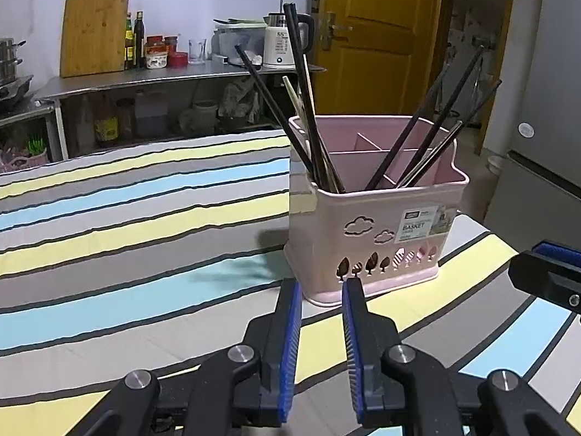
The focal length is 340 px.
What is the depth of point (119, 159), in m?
0.496
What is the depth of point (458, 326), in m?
0.274
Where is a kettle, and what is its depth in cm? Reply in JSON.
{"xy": [278, 50], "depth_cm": 127.4}
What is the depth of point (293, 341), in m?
0.088
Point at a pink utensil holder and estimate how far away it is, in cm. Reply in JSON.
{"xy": [385, 237], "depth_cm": 27.7}
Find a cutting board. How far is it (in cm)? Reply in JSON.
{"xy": [95, 16], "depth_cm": 106.1}
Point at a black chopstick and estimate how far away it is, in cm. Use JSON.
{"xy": [388, 160], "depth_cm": 29.2}
